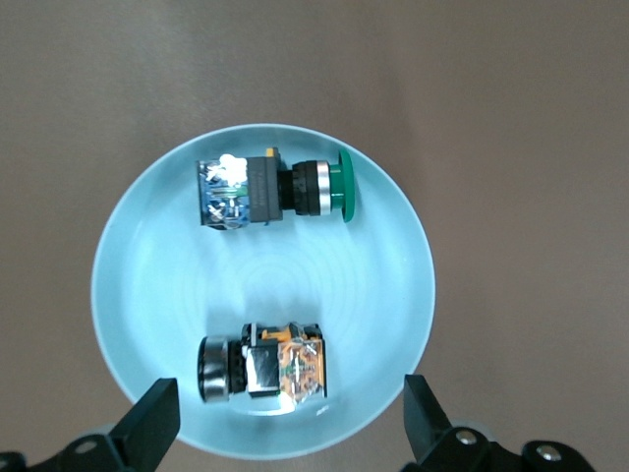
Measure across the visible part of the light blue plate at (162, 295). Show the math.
Physical span ≈ 18.6 cm
Opposite edges: (143, 172), (383, 411)
Span in the image = √((383 - 143)² + (411 - 172)²) = 339 px
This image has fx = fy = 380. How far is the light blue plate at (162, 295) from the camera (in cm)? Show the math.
Depth = focal length × physical span / span in the image = 380 × 18.6 / 339 = 20.8 cm
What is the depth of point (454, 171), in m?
0.23
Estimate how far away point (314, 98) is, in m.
0.22
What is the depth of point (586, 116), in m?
0.23
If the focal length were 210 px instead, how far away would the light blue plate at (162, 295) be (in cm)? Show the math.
Depth = focal length × physical span / span in the image = 210 × 18.6 / 339 = 11.5 cm
